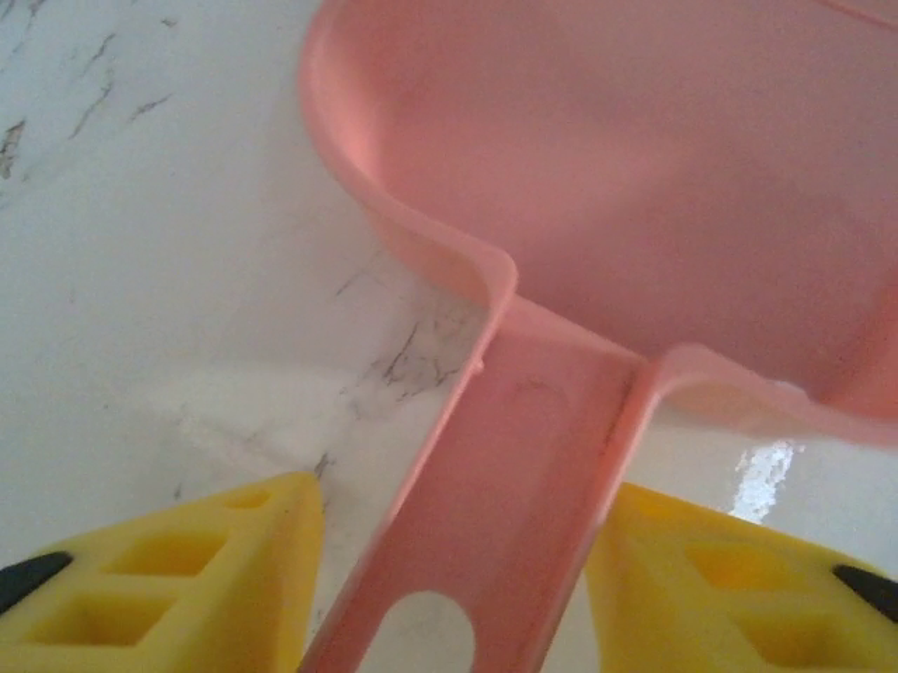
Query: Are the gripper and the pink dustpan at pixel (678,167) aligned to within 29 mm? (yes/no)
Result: No.
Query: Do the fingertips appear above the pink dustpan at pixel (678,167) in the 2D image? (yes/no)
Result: No.
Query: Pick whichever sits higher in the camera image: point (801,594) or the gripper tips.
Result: The gripper tips.
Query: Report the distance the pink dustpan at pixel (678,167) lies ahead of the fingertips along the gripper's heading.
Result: 5.8 cm.
